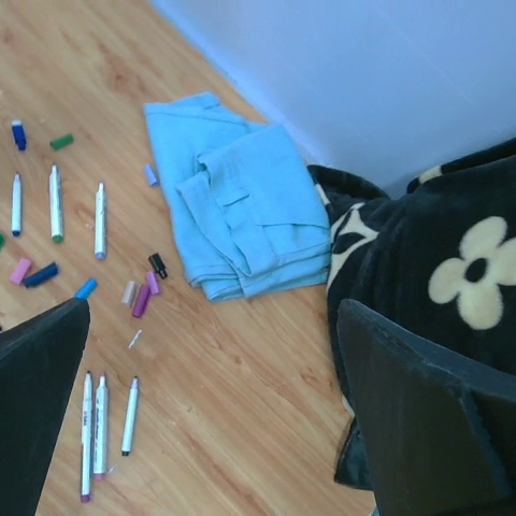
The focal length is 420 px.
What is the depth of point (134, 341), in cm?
50.9
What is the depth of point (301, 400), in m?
0.558
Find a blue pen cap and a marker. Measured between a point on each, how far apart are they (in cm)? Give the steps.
Blue pen cap: at (90, 284), depth ~ 50.6 cm
Marker: at (102, 392), depth ~ 46.8 cm
Difference in the image plane ~ 12.2 cm
Depth difference = 50.6 - 46.8 = 3.8 cm
Total distance = sqrt(difference in the image plane**2 + depth difference**2) = sqrt(12.2**2 + 3.8**2) = 12.8 cm
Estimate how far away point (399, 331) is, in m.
0.111
